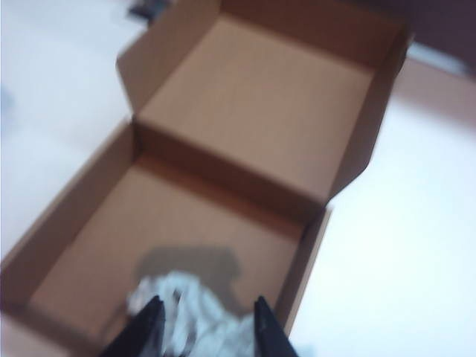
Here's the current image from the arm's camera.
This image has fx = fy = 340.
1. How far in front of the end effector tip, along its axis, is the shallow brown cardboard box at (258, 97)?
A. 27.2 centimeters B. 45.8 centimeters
A
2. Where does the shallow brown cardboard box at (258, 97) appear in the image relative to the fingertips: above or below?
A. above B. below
A
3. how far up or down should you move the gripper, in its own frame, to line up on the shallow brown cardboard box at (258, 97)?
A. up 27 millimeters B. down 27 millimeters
B
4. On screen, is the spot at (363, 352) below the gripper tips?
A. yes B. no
A
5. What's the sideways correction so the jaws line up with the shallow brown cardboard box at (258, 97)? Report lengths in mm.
right 20 millimeters
